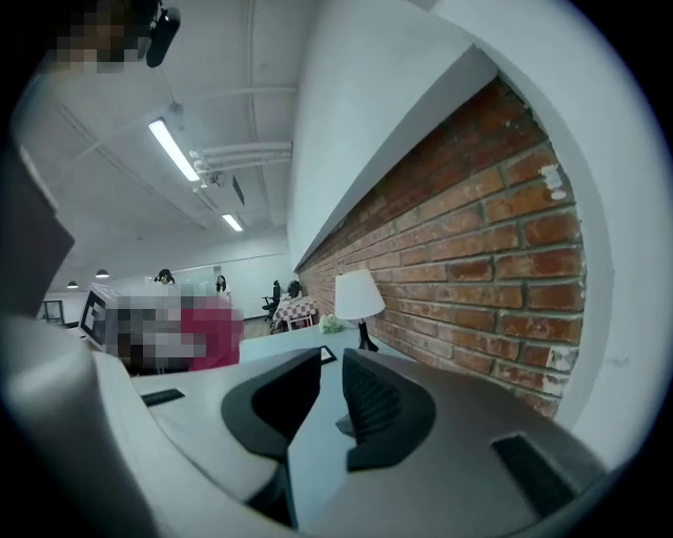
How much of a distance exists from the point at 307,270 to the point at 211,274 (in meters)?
3.66

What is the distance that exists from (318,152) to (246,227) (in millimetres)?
4628

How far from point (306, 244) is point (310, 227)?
0.34 meters

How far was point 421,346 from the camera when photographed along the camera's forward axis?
1.524 ft

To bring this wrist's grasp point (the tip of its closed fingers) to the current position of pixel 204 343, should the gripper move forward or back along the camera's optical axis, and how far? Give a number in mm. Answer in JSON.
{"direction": "forward", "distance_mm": 45}

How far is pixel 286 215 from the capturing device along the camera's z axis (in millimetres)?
4045

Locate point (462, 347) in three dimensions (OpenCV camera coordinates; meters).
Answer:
(0.330, 0.211, 0.318)

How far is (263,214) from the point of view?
3988mm

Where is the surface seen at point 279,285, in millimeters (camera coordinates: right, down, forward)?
(-1665, 564, 4522)

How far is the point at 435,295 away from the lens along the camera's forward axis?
400 mm

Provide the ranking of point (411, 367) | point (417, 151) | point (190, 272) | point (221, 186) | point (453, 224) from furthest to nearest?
point (190, 272) > point (221, 186) > point (417, 151) > point (453, 224) > point (411, 367)

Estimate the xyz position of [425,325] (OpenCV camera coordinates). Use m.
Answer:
(0.286, 0.187, 0.444)

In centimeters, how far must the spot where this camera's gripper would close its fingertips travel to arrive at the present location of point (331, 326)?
89.0

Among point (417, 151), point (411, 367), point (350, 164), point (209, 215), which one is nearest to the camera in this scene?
point (411, 367)

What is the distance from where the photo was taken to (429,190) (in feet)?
1.19

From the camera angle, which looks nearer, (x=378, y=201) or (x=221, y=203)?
(x=378, y=201)

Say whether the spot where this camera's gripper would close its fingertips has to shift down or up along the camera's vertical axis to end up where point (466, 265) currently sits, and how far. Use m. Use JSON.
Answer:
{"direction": "up", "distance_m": 0.055}

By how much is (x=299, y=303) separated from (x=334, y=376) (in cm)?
184.1

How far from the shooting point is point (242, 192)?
2759 millimetres

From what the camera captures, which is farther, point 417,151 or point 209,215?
point 209,215

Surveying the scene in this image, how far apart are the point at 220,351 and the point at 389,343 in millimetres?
664

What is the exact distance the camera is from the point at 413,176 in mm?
397

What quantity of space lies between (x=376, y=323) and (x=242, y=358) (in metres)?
0.73

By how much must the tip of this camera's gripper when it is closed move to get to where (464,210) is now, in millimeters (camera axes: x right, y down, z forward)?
(297, -178, 179)

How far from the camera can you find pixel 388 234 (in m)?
0.57

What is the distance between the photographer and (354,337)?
2.619ft
